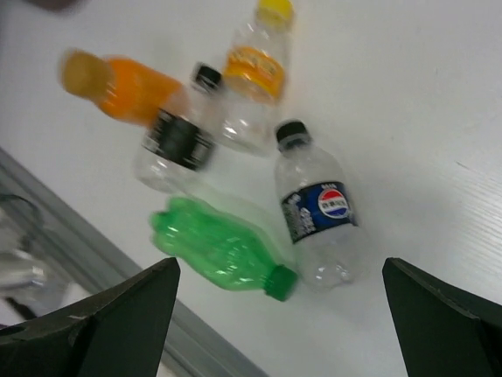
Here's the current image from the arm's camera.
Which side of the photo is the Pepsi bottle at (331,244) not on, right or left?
Left.
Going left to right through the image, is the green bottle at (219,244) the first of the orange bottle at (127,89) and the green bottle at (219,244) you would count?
No.
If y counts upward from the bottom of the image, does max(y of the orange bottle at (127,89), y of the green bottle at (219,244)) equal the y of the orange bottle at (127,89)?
Yes.
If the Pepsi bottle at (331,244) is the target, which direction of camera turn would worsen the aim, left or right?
Left.
